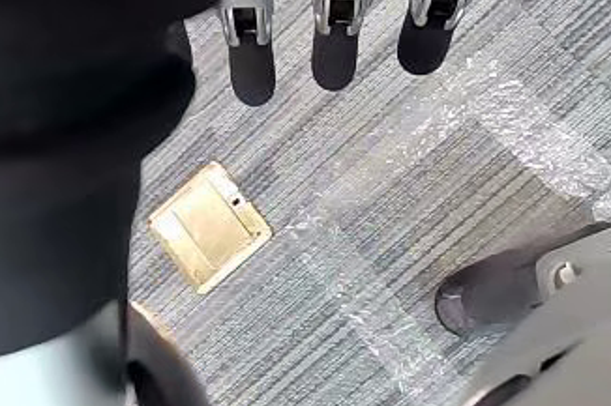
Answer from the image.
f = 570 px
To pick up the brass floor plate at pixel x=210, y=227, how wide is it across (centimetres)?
10.4 centimetres
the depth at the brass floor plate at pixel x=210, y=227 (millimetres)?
611 millimetres
